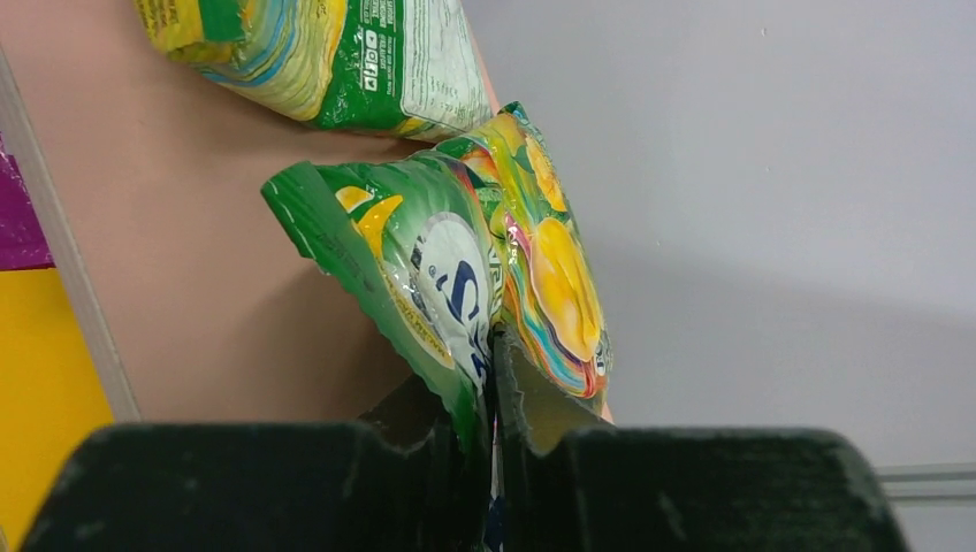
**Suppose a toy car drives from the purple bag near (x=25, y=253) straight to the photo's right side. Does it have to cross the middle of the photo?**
Yes.

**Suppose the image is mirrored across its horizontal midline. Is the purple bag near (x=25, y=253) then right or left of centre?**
Left.

